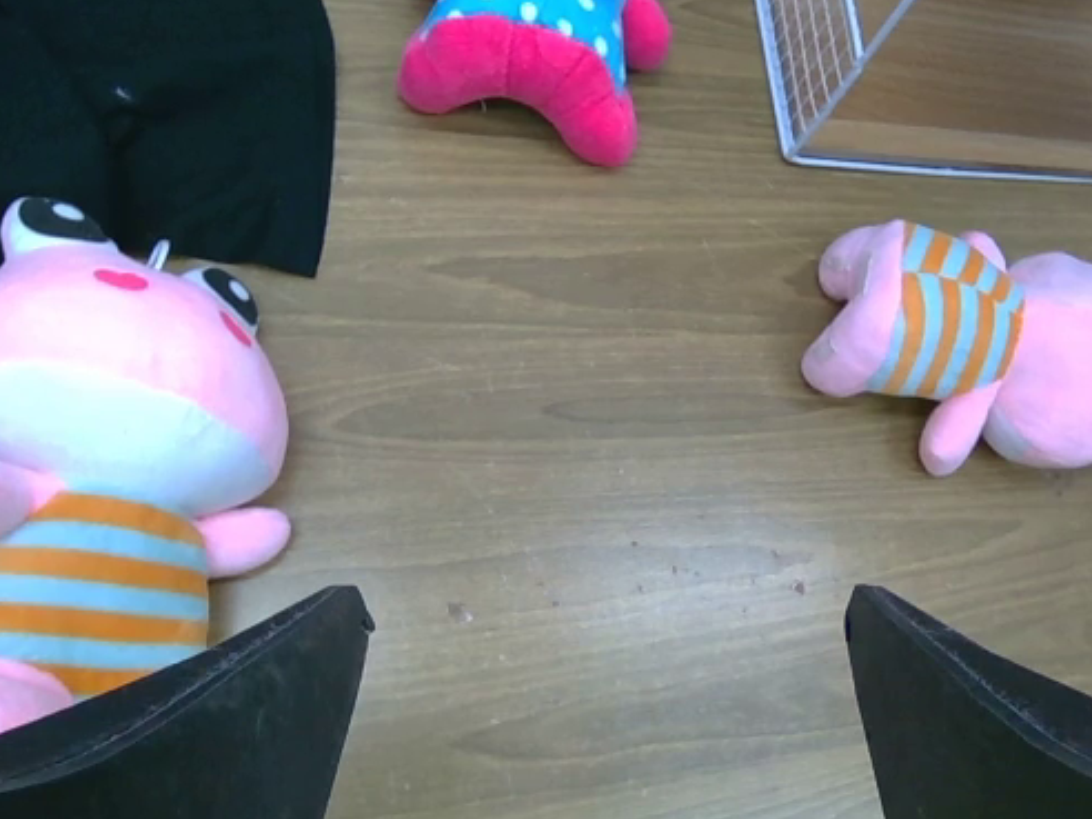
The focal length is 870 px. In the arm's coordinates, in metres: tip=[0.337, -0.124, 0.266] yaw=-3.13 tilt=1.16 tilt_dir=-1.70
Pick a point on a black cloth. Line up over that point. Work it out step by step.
Black cloth: pixel (147, 87)
Going straight down, the gripper lands at: (457, 685)
Error right in the image ~ -0.151 m
Error up in the image ~ 0.255 m
Image right, in the arm's axes = (cos(yaw), sin(yaw)) = (cos(-3.13), sin(-3.13)) = (-1.000, -0.012)
Image up, in the arm's axes = (-sin(yaw), cos(yaw)) = (0.012, -1.000)
Move = error right * image right + error up * image up = -0.151 * (-1.000, -0.012) + 0.255 * (0.012, -1.000) = (0.154, -0.253) m
Target = tip + move = (0.337, -0.124) + (0.154, -0.253) = (0.491, -0.377) m
Distance to move = sqrt(0.154**2 + (-0.253)**2) = 0.296 m
Lined up already (within 0.02 m)? 0.296 >= 0.02, so no
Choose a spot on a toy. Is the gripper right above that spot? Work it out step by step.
Toy: pixel (1039, 354)
Going straight down, the gripper lands at: (457, 685)
Error right in the image ~ 0.263 m
Error up in the image ~ 0.156 m
Image right, in the arm's axes = (cos(yaw), sin(yaw)) = (cos(-3.13), sin(-3.13)) = (-1.000, -0.012)
Image up, in the arm's axes = (-sin(yaw), cos(yaw)) = (0.012, -1.000)
Move = error right * image right + error up * image up = 0.263 * (-1.000, -0.012) + 0.156 * (0.012, -1.000) = (-0.261, -0.159) m
Target = tip + move = (0.337, -0.124) + (-0.261, -0.159) = (0.076, -0.283) m
Distance to move = sqrt((-0.261)**2 + (-0.159)**2) = 0.306 m
Lined up (within 0.02 m)? 0.306 >= 0.02, so no
